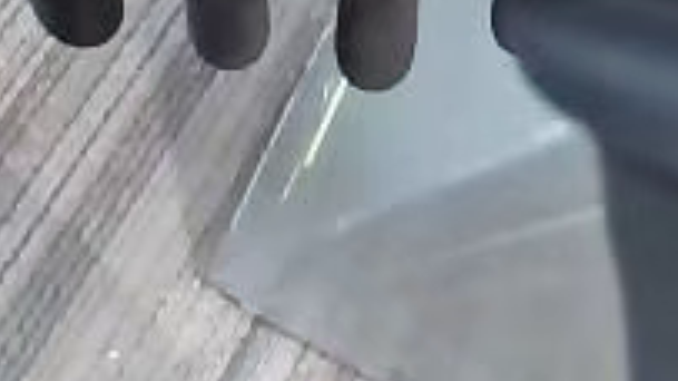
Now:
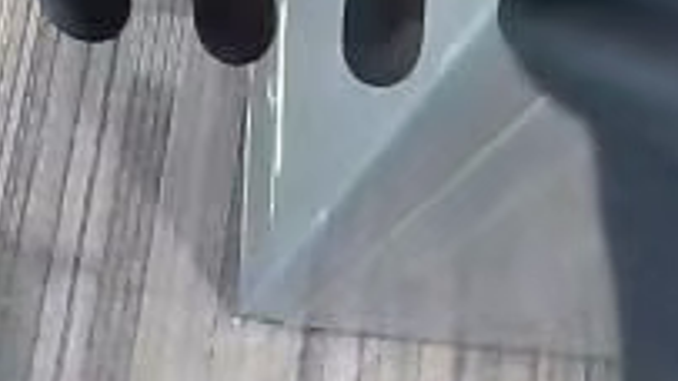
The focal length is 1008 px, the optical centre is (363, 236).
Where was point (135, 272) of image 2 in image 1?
[123, 197]
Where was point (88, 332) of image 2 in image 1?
[55, 235]
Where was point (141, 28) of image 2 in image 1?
out of view
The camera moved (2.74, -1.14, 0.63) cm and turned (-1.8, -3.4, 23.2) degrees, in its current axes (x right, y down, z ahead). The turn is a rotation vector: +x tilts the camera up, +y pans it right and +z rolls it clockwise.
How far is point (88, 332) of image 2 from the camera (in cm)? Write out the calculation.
In image 1: (55, 235)
Lens distortion: small
Corrected for the turn = (55, 235) rotated by (1.8, 3.4, -23.2) degrees = (136, 312)
Shift in x = 136 - 88 = 48 px
Pixels from centre = 136 - 363 = -227 px
Depth = (focal length * move right - pixels from centre * move ahead) / shift = (1008 * 2.74 - (-227) * 0.63) / 48 = (2761.92 - (-143.01)) / 48 = 2904.93 / 48 = 60.5 cm
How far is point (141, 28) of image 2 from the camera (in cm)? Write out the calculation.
In image 1: out of view, so can't triangulate
Depth by eye ~ 65.3 cm
